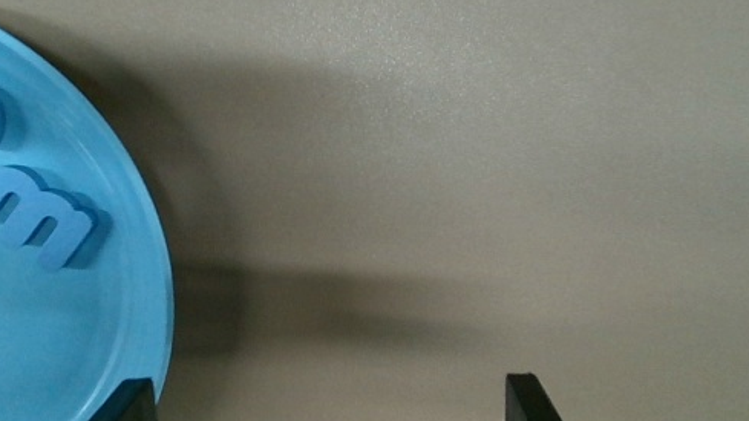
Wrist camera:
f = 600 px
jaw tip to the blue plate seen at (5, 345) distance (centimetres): 12.2
